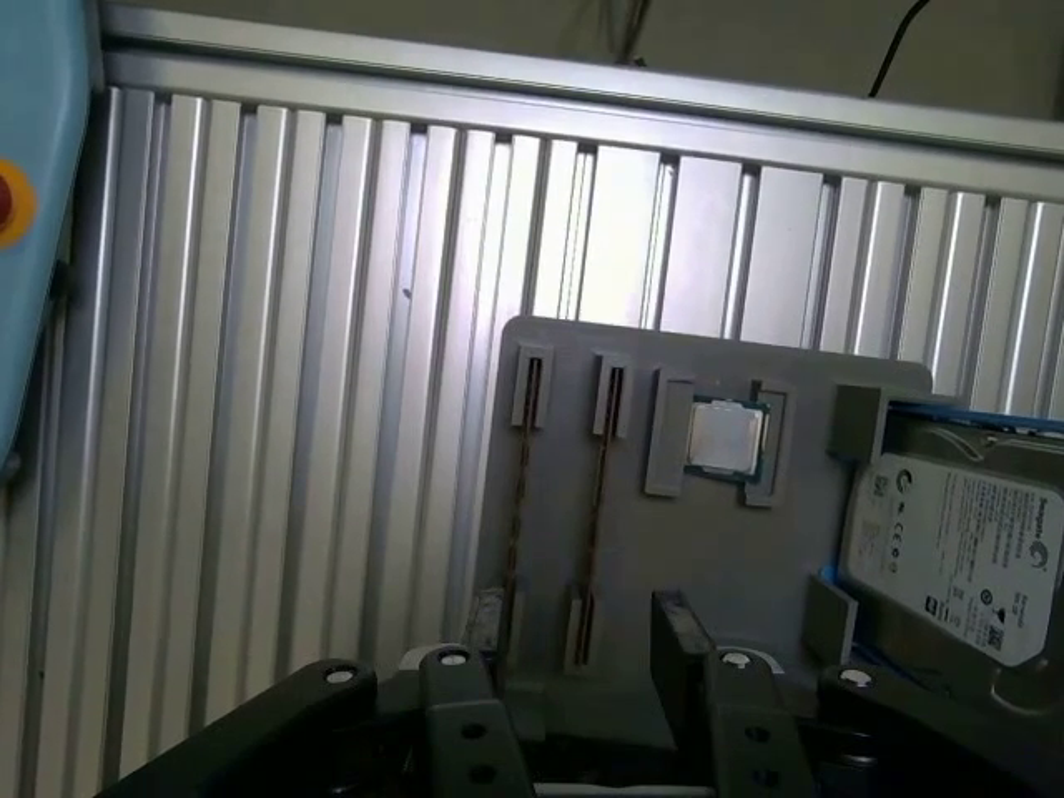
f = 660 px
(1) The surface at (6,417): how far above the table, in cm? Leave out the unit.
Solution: 3.6
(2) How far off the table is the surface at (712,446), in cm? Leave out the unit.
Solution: 1.5
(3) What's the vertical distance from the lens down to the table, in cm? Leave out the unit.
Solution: 31.2
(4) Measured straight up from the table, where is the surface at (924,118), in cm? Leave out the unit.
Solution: 0.0
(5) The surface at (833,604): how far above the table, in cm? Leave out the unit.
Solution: 2.9
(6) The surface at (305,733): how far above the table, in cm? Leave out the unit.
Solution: 22.5
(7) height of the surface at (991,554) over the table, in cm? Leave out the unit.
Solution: 10.0
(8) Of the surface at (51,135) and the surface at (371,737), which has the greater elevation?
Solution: surface at (371,737)
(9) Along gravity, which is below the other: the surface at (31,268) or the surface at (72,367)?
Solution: surface at (72,367)
